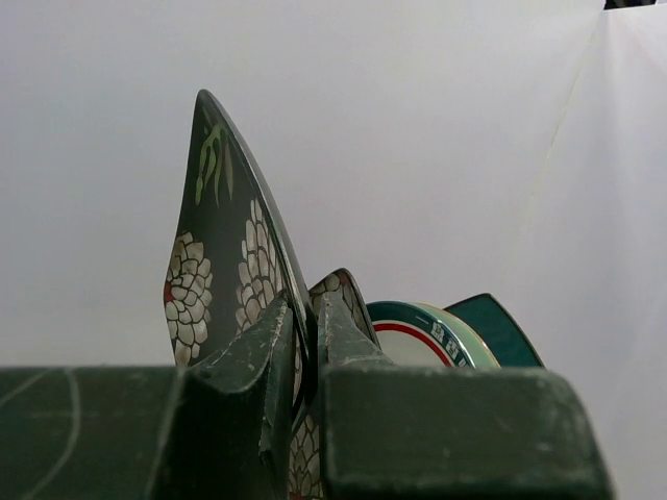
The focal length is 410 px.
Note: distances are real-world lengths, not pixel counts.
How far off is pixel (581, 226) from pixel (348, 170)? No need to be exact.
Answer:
463 millimetres
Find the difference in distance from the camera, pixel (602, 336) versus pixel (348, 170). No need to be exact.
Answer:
161 millimetres
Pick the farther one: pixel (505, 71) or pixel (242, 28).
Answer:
pixel (505, 71)
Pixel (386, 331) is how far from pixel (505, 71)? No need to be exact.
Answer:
490 millimetres
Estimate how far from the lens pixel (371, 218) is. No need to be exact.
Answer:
570 millimetres
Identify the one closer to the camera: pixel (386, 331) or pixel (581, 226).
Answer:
pixel (386, 331)
